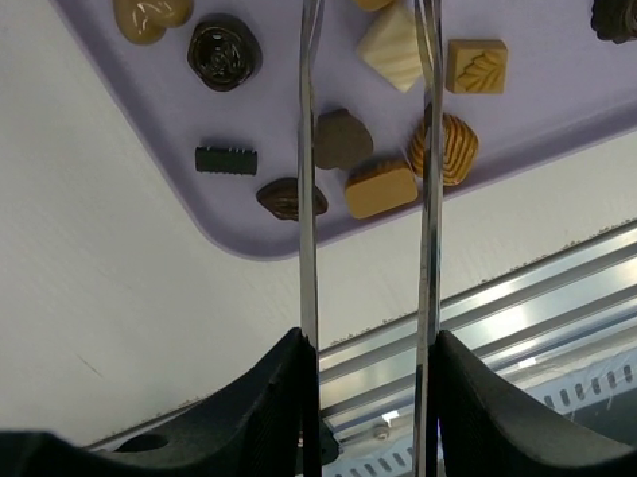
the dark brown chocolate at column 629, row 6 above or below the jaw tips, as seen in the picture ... above
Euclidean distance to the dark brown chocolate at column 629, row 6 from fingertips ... 17 centimetres
